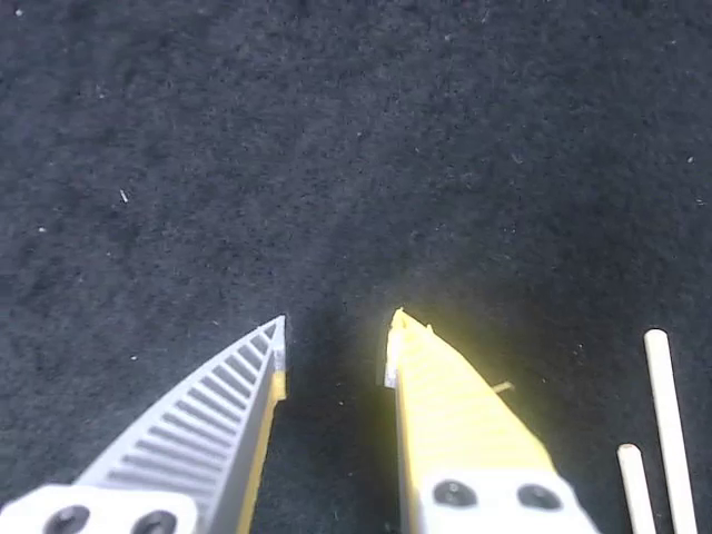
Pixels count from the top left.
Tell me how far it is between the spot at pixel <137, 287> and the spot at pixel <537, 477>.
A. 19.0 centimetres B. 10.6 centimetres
B
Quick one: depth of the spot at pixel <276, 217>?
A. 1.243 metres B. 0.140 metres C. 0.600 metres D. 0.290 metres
B
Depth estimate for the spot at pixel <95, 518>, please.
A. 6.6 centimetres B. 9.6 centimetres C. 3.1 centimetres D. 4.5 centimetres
A
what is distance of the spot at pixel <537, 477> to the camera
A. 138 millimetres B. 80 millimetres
B
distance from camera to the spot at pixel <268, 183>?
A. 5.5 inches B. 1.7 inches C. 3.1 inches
A
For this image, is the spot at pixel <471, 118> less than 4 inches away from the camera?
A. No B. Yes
A
